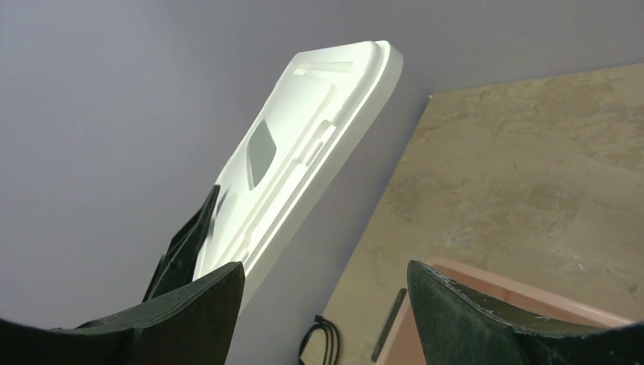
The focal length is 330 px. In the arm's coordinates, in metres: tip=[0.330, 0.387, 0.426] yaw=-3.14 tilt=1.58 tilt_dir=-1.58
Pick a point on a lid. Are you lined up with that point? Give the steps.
Lid: pixel (336, 84)
Spot straight below the gripper: below the image
Gap right in the image ≈ 0.037 m
Gap up in the image ≈ 0.096 m
Image right, in the arm's axes = (cos(yaw), sin(yaw)) = (cos(-3.14), sin(-3.14)) = (-1.000, -0.002)
Image up, in the arm's axes = (-sin(yaw), cos(yaw)) = (0.002, -1.000)
Move = gap right × image right + gap up × image up = 0.037 × (-1.000, -0.002) + 0.096 × (0.002, -1.000) = (-0.037, -0.096) m
Target = tip + move = (0.330, 0.387) + (-0.037, -0.096) = (0.293, 0.291) m
Length of the move = √((-0.037)² + (-0.096)²) = 0.103 m
Lined up (within 0.02 m)? 0.103 ≥ 0.02, so no
